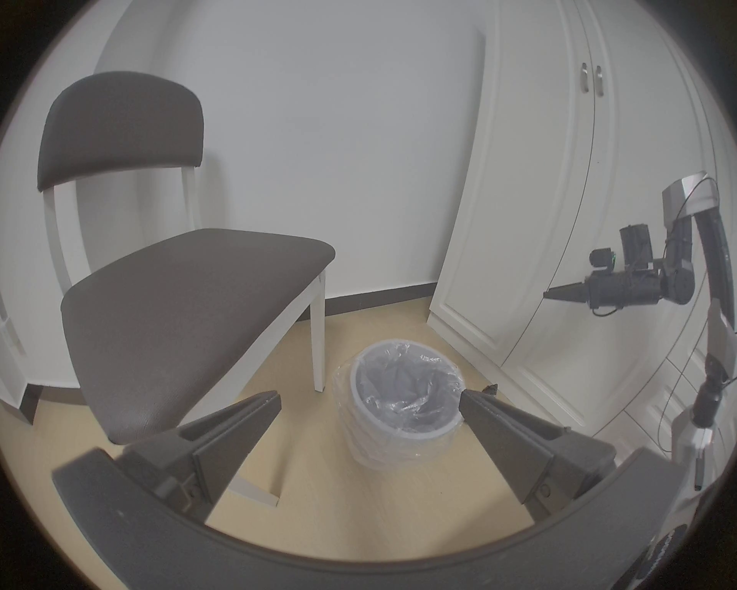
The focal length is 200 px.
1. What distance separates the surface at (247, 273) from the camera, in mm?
204 mm.
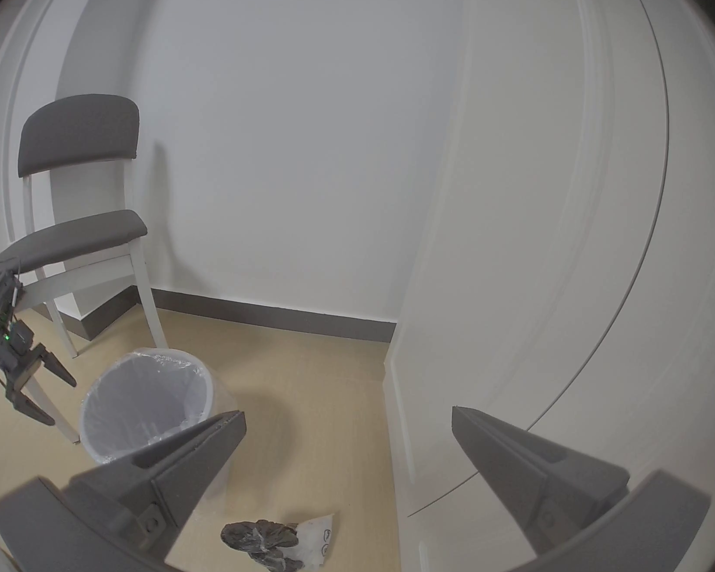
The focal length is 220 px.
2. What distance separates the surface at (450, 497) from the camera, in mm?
185 mm.
